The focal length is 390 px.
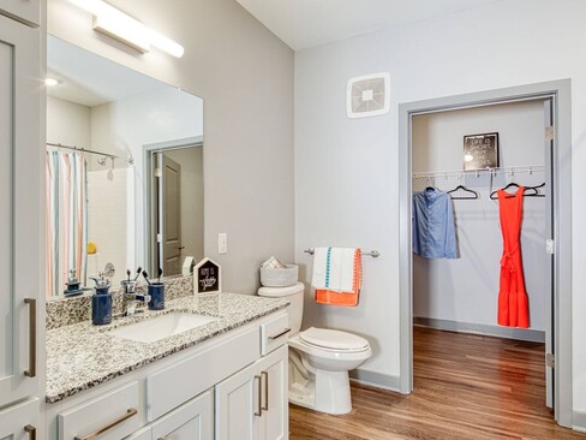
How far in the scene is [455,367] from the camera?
10.9 ft

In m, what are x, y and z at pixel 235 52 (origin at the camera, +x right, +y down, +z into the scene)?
(-0.37, -1.07, 2.49)

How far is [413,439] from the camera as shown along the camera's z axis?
7.25ft

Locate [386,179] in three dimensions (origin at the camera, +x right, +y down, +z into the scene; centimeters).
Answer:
(66, -29, 284)

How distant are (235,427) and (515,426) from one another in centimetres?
178

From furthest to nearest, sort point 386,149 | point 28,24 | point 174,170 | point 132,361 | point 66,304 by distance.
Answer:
1. point 386,149
2. point 174,170
3. point 66,304
4. point 132,361
5. point 28,24

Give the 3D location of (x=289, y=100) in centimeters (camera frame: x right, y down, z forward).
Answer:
(-3, -96, 314)

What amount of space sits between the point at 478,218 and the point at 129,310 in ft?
11.9

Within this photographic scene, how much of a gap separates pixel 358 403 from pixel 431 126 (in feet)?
9.59

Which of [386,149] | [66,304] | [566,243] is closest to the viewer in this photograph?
[66,304]

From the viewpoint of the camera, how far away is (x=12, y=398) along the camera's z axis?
818 mm

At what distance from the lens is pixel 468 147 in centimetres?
408

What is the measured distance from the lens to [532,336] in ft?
13.1

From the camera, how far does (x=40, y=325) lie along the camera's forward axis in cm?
87

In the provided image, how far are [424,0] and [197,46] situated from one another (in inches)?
57.6

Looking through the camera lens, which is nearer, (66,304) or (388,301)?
(66,304)

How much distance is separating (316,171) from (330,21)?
3.48ft

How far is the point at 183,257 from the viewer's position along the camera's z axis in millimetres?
2050

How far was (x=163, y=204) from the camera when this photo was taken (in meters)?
1.96

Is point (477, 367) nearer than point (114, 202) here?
No

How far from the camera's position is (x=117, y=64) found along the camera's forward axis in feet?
5.53

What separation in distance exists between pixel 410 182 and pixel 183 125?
5.27 feet

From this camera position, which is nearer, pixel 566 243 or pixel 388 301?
pixel 566 243
